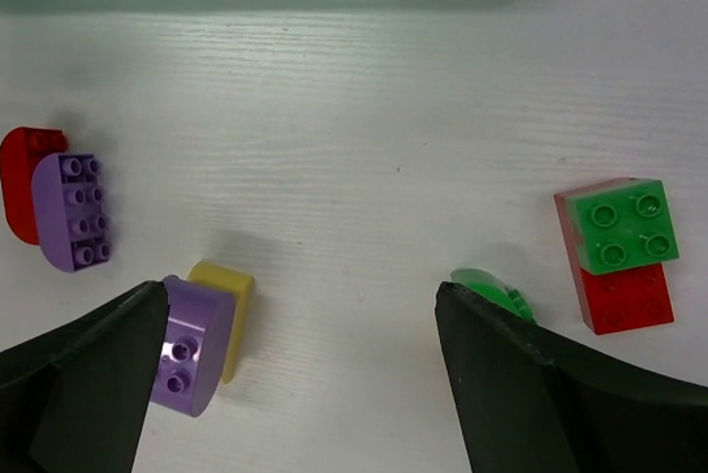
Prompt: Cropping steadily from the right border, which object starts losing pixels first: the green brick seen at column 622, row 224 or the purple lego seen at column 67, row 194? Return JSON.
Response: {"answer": "the green brick"}

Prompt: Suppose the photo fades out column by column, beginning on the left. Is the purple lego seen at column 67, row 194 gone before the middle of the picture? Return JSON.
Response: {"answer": "yes"}

